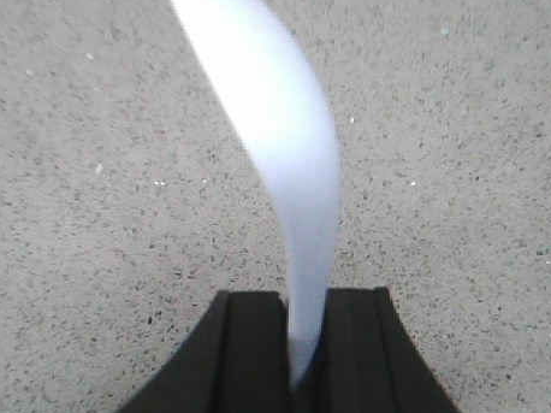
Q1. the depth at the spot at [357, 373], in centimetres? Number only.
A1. 8.9

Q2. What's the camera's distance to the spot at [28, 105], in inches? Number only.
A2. 13.6

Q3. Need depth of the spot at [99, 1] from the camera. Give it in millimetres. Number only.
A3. 371

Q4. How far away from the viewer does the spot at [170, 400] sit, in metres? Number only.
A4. 0.079

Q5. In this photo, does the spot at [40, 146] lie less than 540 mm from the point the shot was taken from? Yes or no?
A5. yes

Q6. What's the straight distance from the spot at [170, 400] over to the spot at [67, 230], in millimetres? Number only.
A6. 258

